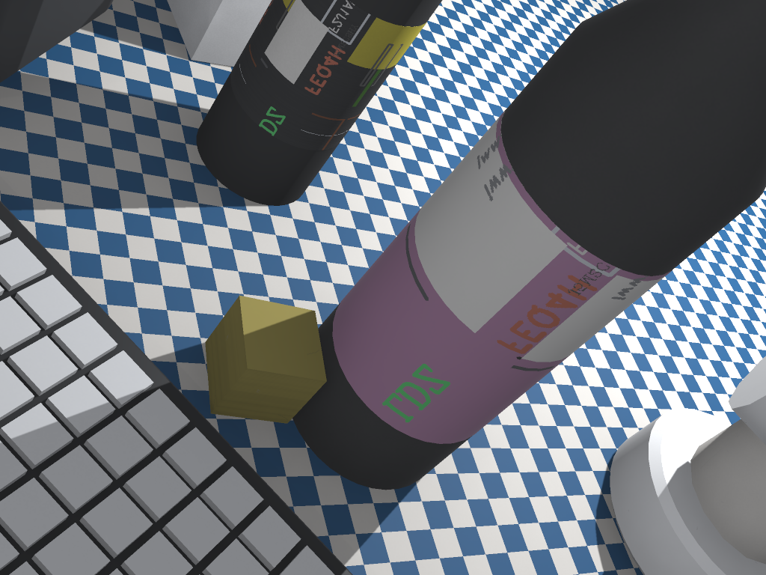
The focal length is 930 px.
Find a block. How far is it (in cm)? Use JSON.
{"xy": [264, 361], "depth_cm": 34.4}
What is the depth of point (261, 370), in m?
0.341
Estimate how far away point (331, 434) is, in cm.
36.5
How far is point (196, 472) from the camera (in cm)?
32.0
